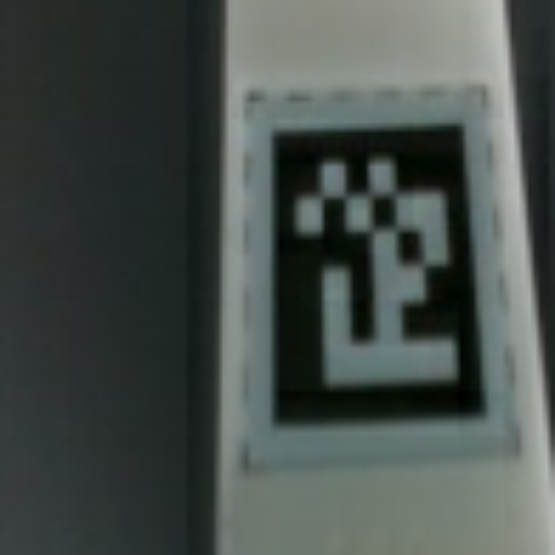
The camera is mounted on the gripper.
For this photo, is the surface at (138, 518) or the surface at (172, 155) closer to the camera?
surface at (172, 155)
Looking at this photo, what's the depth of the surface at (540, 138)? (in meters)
0.329
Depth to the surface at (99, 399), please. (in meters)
0.370
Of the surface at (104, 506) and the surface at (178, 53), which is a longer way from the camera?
surface at (104, 506)
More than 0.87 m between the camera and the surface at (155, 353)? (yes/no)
no
